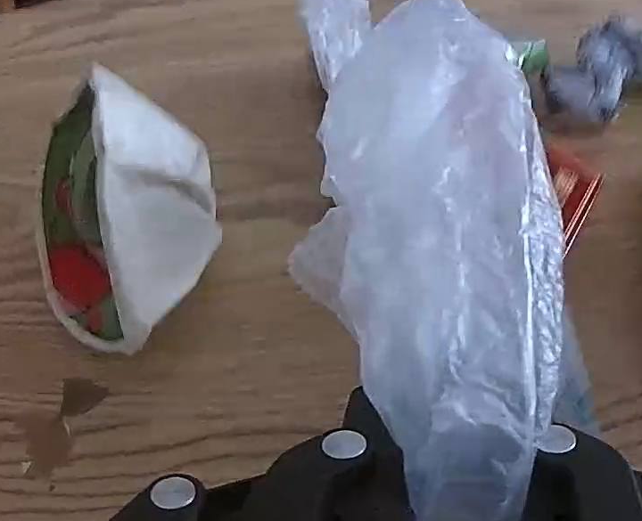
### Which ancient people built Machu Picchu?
The Inca built Machu Picchu.

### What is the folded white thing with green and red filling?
It looks like a toy wrap or taco, perhaps made of felt.

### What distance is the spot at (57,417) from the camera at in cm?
around 16.7 cm

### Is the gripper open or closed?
Hard to tell, bag hides the tips

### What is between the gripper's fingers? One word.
Bag

